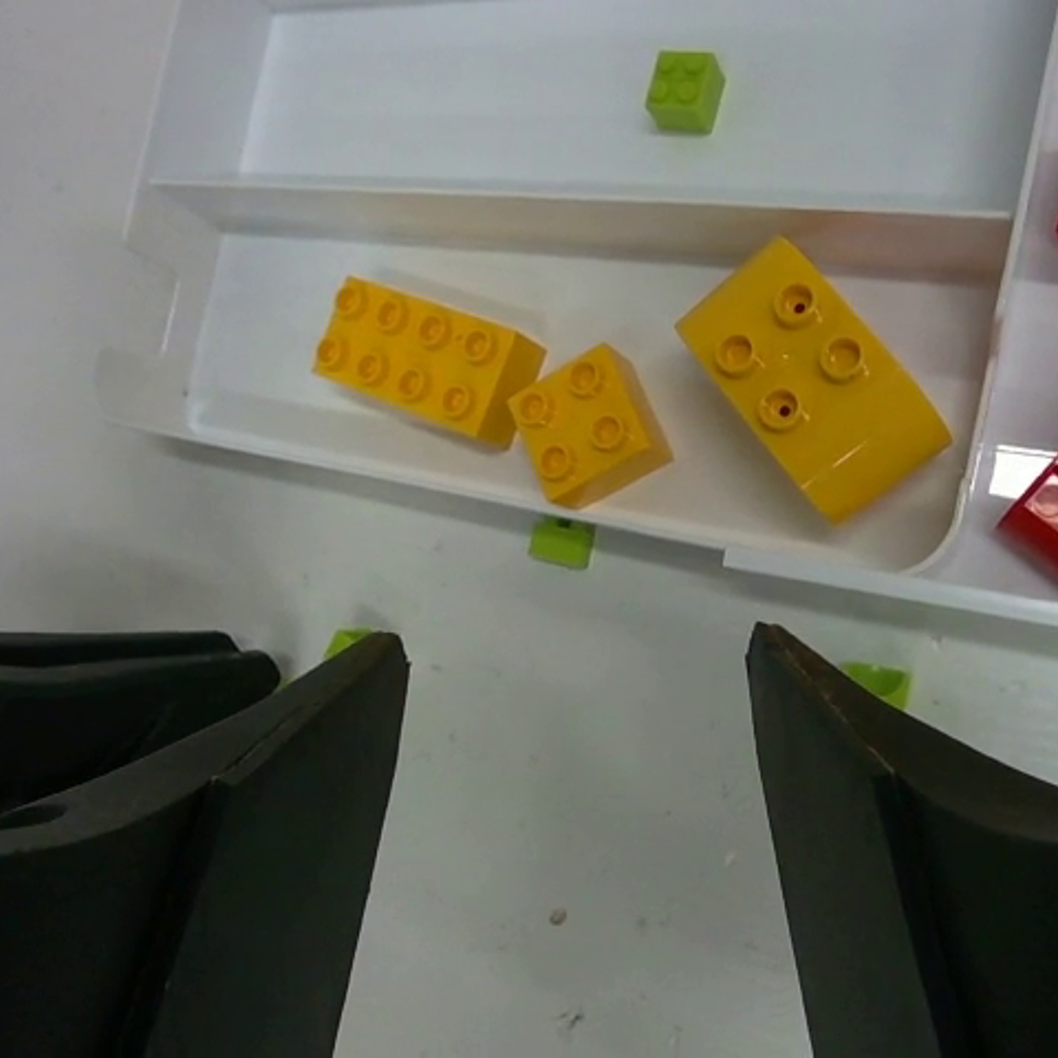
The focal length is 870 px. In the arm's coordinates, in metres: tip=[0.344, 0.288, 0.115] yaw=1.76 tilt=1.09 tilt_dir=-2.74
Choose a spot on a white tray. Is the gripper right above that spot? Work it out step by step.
White tray: at (461, 153)
Spot straight below the gripper: (714, 660)
Error right in the picture ≈ -0.072 m
Error up in the picture ≈ 0.157 m
Picture right, in the arm's axes = (cos(yaw), sin(yaw)) = (cos(1.76), sin(1.76)) = (-0.188, 0.982)
Picture up, in the arm's axes = (-sin(yaw), cos(yaw)) = (-0.982, -0.188)
Move = error right × picture right + error up × picture up = -0.072 × (-0.188, 0.982) + 0.157 × (-0.982, -0.188) = (-0.141, -0.100) m
Goal = tip + move = (0.344, 0.288) + (-0.141, -0.100) = (0.203, 0.188) m
Length of the move = √((-0.141)² + (-0.100)²) = 0.173 m
Lined up (within 0.02 m)? 0.173 ≥ 0.02, so no
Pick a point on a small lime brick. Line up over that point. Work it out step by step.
Small lime brick: at (560, 541)
Spot straight below the gripper: (714, 660)
Error right in the picture ≈ -0.039 m
Error up in the picture ≈ 0.033 m
Picture right, in the arm's axes = (cos(yaw), sin(yaw)) = (cos(1.76), sin(1.76)) = (-0.188, 0.982)
Picture up, in the arm's axes = (-sin(yaw), cos(yaw)) = (-0.982, -0.188)
Move = error right × picture right + error up × picture up = -0.039 × (-0.188, 0.982) + 0.033 × (-0.982, -0.188) = (-0.025, -0.045) m
Goal = tip + move = (0.344, 0.288) + (-0.025, -0.045) = (0.319, 0.243) m
Length of the move = √((-0.025)² + (-0.045)²) = 0.051 m
Lined up before the move (within 0.02 m)? 0.051 ≥ 0.02, so no
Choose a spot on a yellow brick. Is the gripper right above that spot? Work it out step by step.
Yellow brick: at (814, 384)
Spot straight below the gripper: (714, 660)
Error right in the picture ≈ 0.037 m
Error up in the picture ≈ 0.055 m
Picture right, in the arm's axes = (cos(yaw), sin(yaw)) = (cos(1.76), sin(1.76)) = (-0.188, 0.982)
Picture up, in the arm's axes = (-sin(yaw), cos(yaw)) = (-0.982, -0.188)
Move = error right × picture right + error up × picture up = 0.037 × (-0.188, 0.982) + 0.055 × (-0.982, -0.188) = (-0.061, 0.026) m
Goal = tip + move = (0.344, 0.288) + (-0.061, 0.026) = (0.283, 0.314) m
Length of the move = √((-0.061)² + 0.026²) = 0.066 m
Lined up (within 0.02 m)? 0.066 ≥ 0.02, so no
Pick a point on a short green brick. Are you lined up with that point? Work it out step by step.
Short green brick: at (686, 82)
Spot straight below the gripper: (714, 660)
Error right in the picture ≈ 0.005 m (measured parallel to the ground, though from here the point appears left of the landing spot)
Error up in the picture ≈ 0.150 m
Picture right, in the arm's axes = (cos(yaw), sin(yaw)) = (cos(1.76), sin(1.76)) = (-0.188, 0.982)
Picture up, in the arm's axes = (-sin(yaw), cos(yaw)) = (-0.982, -0.188)
Move = error right × picture right + error up × picture up = 0.005 × (-0.188, 0.982) + 0.150 × (-0.982, -0.188) = (-0.148, -0.023) m
Goal = tip + move = (0.344, 0.288) + (-0.148, -0.023) = (0.196, 0.265) m
Length of the move = √((-0.148)² + (-0.023)²) = 0.150 m
Lined up (within 0.02 m)? 0.150 ≥ 0.02, so no
